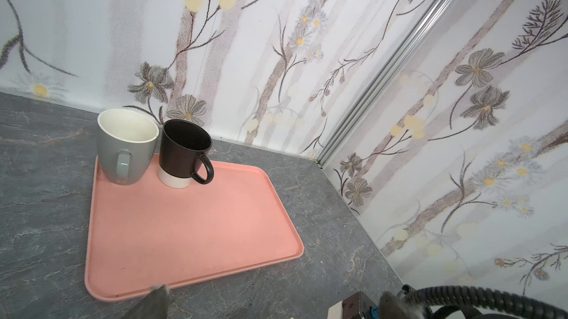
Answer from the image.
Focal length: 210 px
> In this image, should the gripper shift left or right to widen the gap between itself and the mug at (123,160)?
right
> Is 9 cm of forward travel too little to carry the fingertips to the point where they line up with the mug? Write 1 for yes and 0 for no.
1
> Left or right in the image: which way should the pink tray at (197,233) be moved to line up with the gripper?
right
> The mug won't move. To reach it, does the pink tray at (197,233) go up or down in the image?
up
